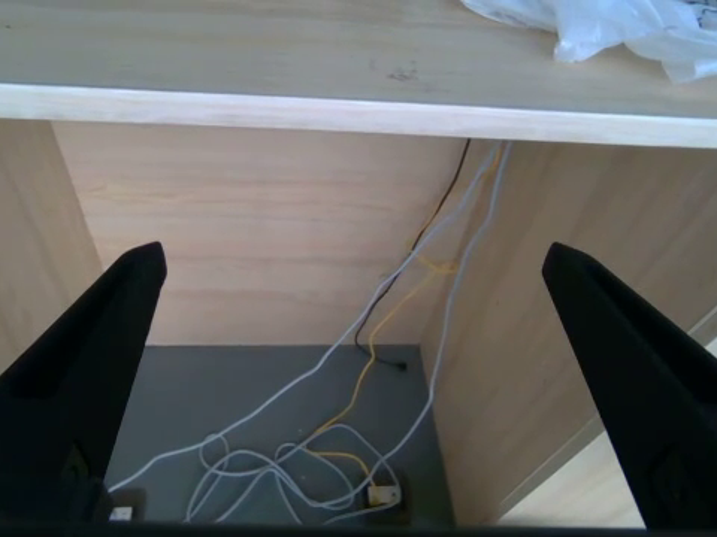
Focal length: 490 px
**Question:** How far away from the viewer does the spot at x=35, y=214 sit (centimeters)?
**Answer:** 72.4 centimetres from the camera.

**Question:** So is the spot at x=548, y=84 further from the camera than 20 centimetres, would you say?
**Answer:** yes

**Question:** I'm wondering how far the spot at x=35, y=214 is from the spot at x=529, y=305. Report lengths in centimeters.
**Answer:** ~76.3 centimetres

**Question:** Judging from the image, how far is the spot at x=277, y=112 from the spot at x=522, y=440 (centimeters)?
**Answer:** Roughly 72.1 centimetres.

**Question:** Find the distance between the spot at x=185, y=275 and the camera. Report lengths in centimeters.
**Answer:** 104.1 centimetres or so.

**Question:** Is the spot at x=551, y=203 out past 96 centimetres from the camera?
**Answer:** no

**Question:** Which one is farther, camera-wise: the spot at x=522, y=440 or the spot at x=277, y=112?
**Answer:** It would be the spot at x=522, y=440.

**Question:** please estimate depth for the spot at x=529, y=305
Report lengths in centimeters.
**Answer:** Depth: 79.8 centimetres.

